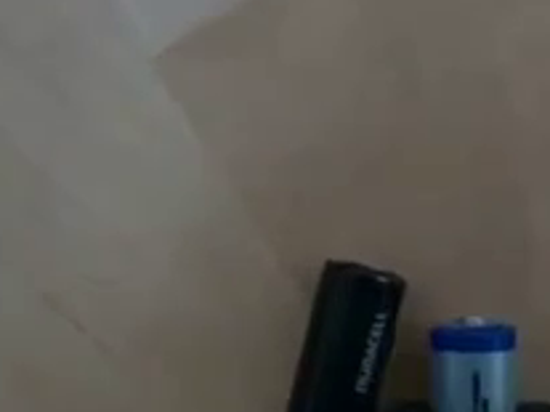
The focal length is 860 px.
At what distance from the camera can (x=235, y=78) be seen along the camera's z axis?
9.7cm

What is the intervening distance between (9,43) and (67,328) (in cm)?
3.2

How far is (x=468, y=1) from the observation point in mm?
93

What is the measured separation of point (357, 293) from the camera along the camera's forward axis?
9.0cm

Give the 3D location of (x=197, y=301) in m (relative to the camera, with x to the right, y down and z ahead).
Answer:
(-0.008, 0.011, 0.098)

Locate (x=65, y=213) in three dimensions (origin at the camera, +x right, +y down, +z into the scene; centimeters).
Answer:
(-2.3, 0.1, 9.9)

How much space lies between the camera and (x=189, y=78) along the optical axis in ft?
0.32

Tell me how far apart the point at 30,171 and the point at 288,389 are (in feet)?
0.12

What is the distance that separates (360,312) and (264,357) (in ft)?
0.04

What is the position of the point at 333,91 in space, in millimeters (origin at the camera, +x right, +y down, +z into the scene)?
(7, -12, 95)

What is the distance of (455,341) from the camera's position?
8.9 centimetres

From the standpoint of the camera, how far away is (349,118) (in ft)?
0.31

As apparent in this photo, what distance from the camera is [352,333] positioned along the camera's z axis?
9.0 centimetres

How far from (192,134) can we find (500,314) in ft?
0.13

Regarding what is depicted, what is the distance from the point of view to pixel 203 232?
0.320ft

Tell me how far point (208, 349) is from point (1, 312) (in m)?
0.02

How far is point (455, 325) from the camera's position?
9.1cm
